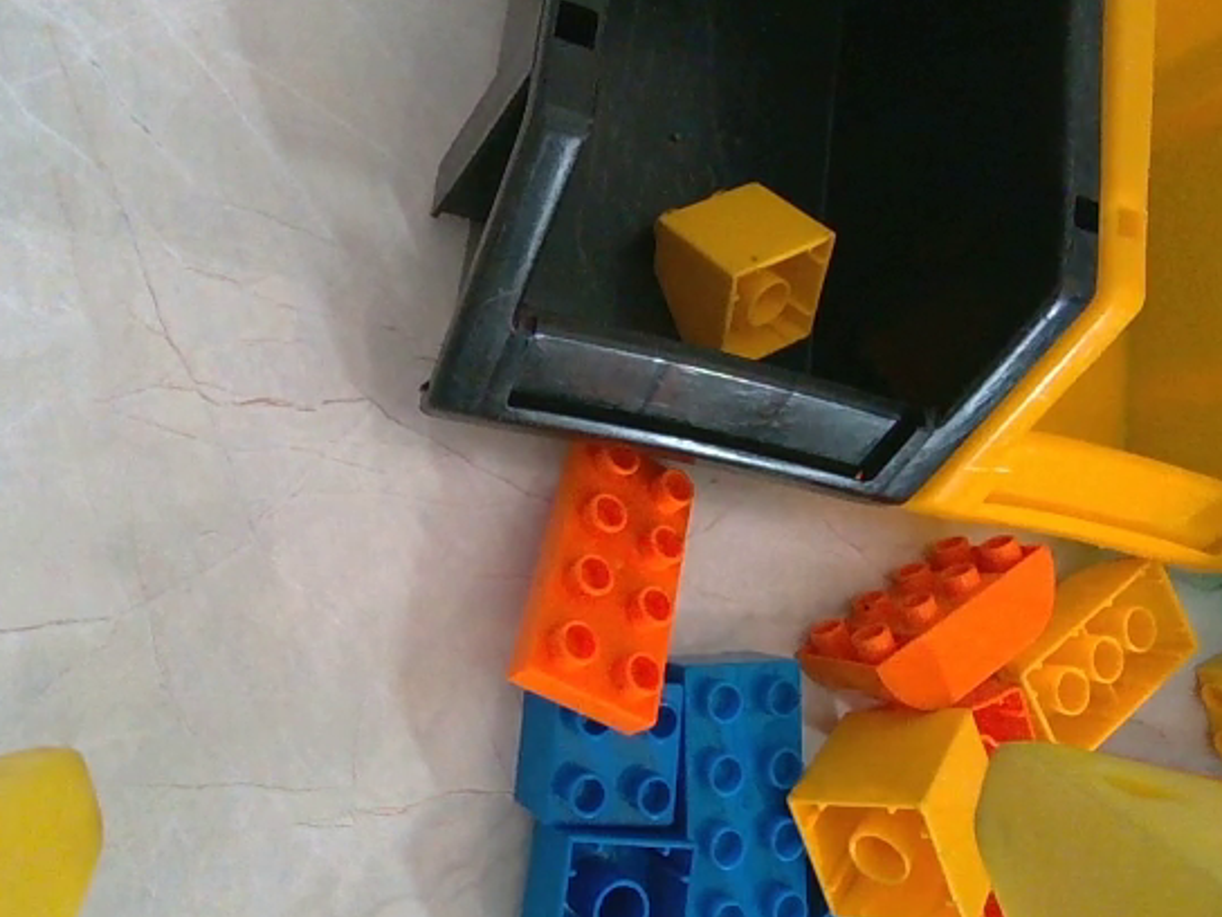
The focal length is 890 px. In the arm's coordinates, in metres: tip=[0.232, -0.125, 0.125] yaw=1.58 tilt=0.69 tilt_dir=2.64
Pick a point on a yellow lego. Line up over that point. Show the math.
Yellow lego: at (744, 259)
Spot straight below the gripper: (344, 685)
Offset right in the picture ≈ 0.083 m
Offset up in the picture ≈ 0.095 m
Picture right, in the arm's axes = (cos(yaw), sin(yaw)) = (cos(1.58), sin(1.58)) = (-0.009, 1.000)
Picture up, in the arm's axes = (-sin(yaw), cos(yaw)) = (-1.000, -0.009)
Move = offset right × picture right + offset up × picture up = 0.083 × (-0.009, 1.000) + 0.095 × (-1.000, -0.009) = (-0.096, 0.082) m
Target = tip + move = (0.232, -0.125) + (-0.096, 0.082) = (0.136, -0.043) m
Length of the move = √((-0.096)² + 0.082²) = 0.126 m
Lined up to begin with (within 0.02 m)? 0.126 ≥ 0.02, so no
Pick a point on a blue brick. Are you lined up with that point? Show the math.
Blue brick: at (603, 904)
Spot straight below the gripper: (344, 685)
Offset right in the picture ≈ 0.055 m
Offset up in the picture ≈ -0.048 m
Picture right, in the arm's axes = (cos(yaw), sin(yaw)) = (cos(1.58), sin(1.58)) = (-0.009, 1.000)
Picture up, in the arm's axes = (-sin(yaw), cos(yaw)) = (-1.000, -0.009)
Move = offset right × picture right + offset up × picture up = 0.055 × (-0.009, 1.000) + (-0.048) × (-1.000, -0.009) = (0.048, 0.055) m
Target = tip + move = (0.232, -0.125) + (0.048, 0.055) = (0.280, -0.070) m
Length of the move = √(0.048² + 0.055²) = 0.073 m
Lined up (within 0.02 m)? 0.073 ≥ 0.02, so no
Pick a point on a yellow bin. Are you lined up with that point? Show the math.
Yellow bin: at (1173, 376)
Spot straight below the gripper: (344, 685)
Offset right in the picture ≈ 0.247 m
Offset up in the picture ≈ 0.084 m
Picture right, in the arm's axes = (cos(yaw), sin(yaw)) = (cos(1.58), sin(1.58)) = (-0.009, 1.000)
Picture up, in the arm's axes = (-sin(yaw), cos(yaw)) = (-1.000, -0.009)
Move = offset right × picture right + offset up × picture up = 0.247 × (-0.009, 1.000) + 0.084 × (-1.000, -0.009) = (-0.086, 0.246) m
Target = tip + move = (0.232, -0.125) + (-0.086, 0.246) = (0.146, 0.121) m
Length of the move = √((-0.086)² + 0.246²) = 0.261 m
Lined up (within 0.02 m)? 0.261 ≥ 0.02, so no
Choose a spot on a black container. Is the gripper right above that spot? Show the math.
Black container: at (892, 73)
Spot straight below the gripper: (344, 685)
Offset right in the picture ≈ 0.134 m
Offset up in the picture ≈ 0.155 m
Picture right, in the arm's axes = (cos(yaw), sin(yaw)) = (cos(1.58), sin(1.58)) = (-0.009, 1.000)
Picture up, in the arm's axes = (-sin(yaw), cos(yaw)) = (-1.000, -0.009)
Move = offset right × picture right + offset up × picture up = 0.134 × (-0.009, 1.000) + 0.155 × (-1.000, -0.009) = (-0.156, 0.133) m
Target = tip + move = (0.232, -0.125) + (-0.156, 0.133) = (0.076, 0.008) m
Length of the move = √((-0.156)² + 0.133²) = 0.205 m
Lined up (within 0.02 m)? 0.205 ≥ 0.02, so no
